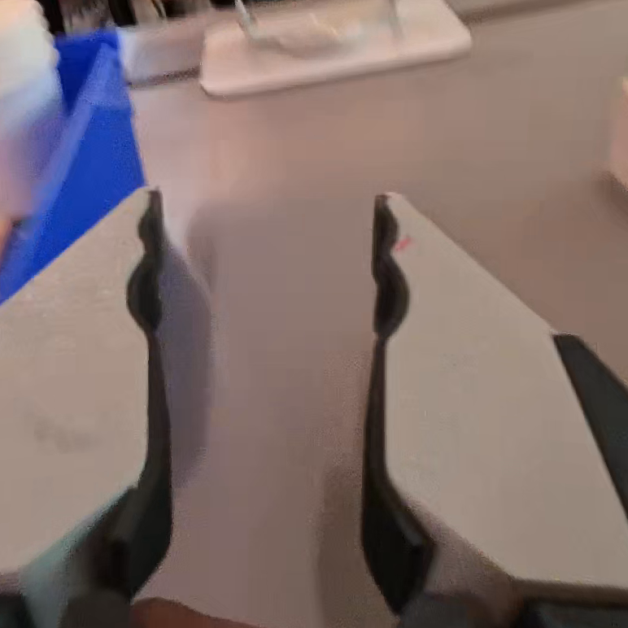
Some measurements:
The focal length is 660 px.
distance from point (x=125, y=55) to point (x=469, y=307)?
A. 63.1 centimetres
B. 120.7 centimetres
A. 63.1 centimetres
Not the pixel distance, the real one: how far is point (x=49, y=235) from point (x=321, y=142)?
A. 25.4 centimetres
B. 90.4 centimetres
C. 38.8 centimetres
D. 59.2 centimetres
A. 25.4 centimetres
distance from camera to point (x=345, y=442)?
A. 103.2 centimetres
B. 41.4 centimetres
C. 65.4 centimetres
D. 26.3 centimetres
D. 26.3 centimetres
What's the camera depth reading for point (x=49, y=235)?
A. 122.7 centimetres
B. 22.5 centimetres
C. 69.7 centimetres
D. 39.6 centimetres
B. 22.5 centimetres
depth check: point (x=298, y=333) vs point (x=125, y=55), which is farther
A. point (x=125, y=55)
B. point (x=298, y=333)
A. point (x=125, y=55)
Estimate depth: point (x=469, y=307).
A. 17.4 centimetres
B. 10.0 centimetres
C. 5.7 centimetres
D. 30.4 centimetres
B. 10.0 centimetres
